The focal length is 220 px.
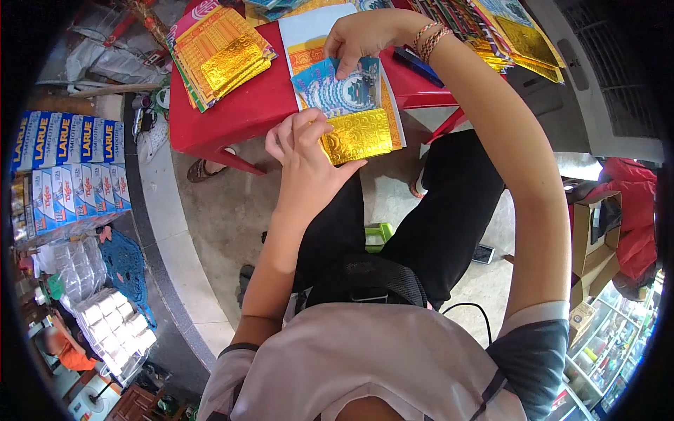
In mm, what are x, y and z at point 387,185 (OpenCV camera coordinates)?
(177, -117, 785)

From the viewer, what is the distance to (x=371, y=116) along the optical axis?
274 mm

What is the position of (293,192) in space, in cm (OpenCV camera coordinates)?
(-5.6, -3.0, 25.7)

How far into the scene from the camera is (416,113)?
0.744m

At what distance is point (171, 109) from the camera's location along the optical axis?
266 mm

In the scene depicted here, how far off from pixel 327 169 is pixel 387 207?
1.894 ft

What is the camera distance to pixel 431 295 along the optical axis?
39.3cm

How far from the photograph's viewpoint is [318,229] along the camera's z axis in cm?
36.0

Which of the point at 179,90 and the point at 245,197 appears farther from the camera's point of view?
the point at 245,197

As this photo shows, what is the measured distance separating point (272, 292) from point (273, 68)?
0.338m

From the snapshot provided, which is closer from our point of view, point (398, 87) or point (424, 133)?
point (398, 87)

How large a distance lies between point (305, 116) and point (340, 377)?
27.1 cm

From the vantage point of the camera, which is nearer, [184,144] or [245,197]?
[184,144]

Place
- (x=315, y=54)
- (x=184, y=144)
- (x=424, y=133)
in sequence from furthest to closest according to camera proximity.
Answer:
(x=424, y=133), (x=184, y=144), (x=315, y=54)

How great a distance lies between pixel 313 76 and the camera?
0.243 metres

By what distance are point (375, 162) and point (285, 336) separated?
0.680m

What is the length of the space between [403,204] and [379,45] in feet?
2.177

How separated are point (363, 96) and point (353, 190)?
17.2cm

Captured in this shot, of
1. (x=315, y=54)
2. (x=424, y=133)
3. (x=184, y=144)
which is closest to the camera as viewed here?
(x=315, y=54)

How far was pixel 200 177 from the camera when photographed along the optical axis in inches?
29.32

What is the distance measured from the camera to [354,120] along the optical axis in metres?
0.273

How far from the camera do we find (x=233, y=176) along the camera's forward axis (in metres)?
0.788

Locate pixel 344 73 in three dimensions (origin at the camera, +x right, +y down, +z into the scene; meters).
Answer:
(0.007, -0.188, 0.238)
